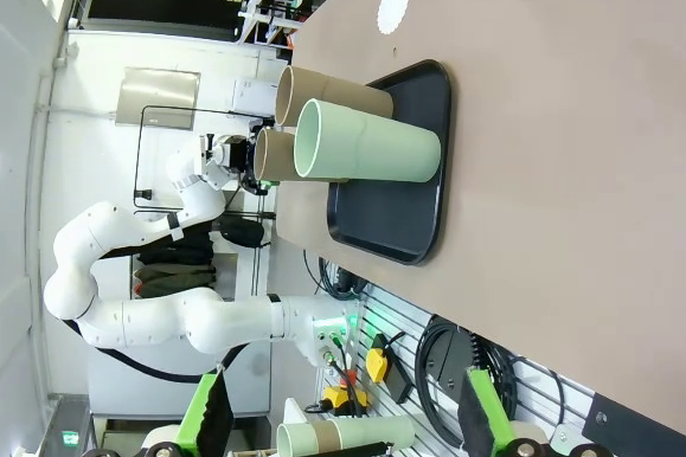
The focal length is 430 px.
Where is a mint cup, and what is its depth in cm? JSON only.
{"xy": [344, 142], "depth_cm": 43.4}
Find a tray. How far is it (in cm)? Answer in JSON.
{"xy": [388, 219], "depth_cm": 61.0}
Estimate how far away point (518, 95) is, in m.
0.374
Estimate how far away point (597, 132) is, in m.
0.291
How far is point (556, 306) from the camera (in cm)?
33.3
